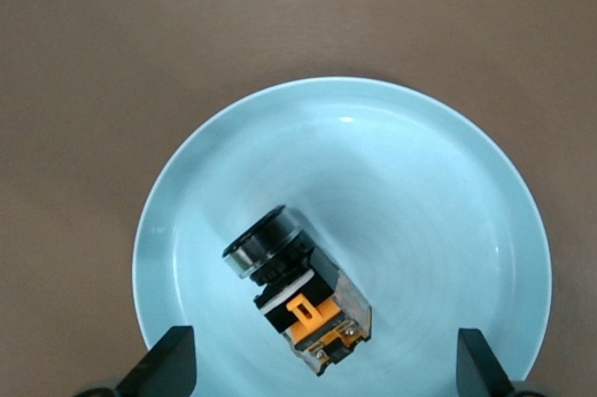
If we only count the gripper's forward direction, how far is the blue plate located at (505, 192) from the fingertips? about 3.6 centimetres
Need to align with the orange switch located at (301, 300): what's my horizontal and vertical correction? 1.1 centimetres to the left, 1.2 centimetres up
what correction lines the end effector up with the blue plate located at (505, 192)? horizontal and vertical 7.7 centimetres to the right, 5.6 centimetres up
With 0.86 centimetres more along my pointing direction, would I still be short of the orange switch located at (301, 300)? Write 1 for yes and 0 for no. 1
